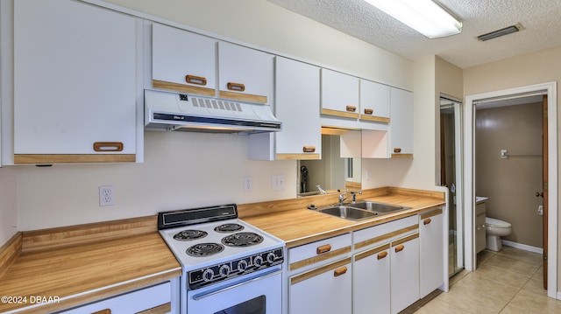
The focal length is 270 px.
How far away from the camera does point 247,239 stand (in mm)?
1528

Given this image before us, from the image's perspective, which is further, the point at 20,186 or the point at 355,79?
the point at 355,79

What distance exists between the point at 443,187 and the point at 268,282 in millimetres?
2272

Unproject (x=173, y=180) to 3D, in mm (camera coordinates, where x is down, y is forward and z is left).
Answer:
(157, 1765, 705)

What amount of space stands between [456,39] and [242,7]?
2.06 m

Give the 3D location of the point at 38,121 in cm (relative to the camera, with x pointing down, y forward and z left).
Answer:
(-16, 117, 106)

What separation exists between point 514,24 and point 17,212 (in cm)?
371

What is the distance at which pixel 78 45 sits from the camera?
49.1 inches

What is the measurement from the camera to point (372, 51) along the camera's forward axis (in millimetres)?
2678

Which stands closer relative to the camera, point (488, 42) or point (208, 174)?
point (208, 174)

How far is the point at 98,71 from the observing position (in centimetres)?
130

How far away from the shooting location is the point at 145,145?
1674 mm

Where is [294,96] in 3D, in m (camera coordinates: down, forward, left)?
(-0.45, 1.98, -0.11)

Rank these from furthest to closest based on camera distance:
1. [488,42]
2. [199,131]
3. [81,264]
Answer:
[488,42] > [199,131] > [81,264]

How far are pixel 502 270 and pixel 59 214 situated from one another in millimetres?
4438

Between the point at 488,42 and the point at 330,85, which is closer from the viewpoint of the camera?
the point at 330,85

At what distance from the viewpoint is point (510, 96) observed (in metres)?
3.02

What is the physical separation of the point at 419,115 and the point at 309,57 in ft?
5.18

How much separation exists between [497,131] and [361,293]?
12.7ft

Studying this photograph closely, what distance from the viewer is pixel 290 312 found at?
1.55 m

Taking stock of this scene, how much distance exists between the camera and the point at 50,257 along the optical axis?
129 cm

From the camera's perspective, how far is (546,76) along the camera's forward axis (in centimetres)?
277

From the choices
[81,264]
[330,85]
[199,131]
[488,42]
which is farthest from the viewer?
[488,42]
